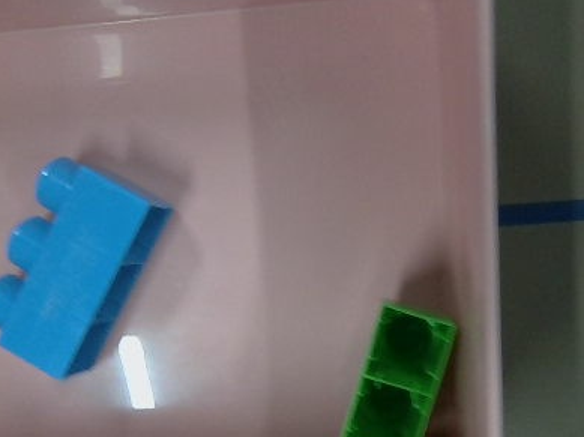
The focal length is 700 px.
Drawing a vertical line through the green block at (410,349), how many of the blue block at (84,256) and the green block at (410,349) lie strictly to its left in the picture: one or none?
one

If the blue block at (84,256) and the green block at (410,349) were both pushed leftward across the camera's view, which of the blue block at (84,256) or the green block at (410,349) would be in the lead?
the blue block

Picture a shutter sliding down over the image from the top. Which gets covered first: the blue block at (84,256) or the green block at (410,349)?
the blue block

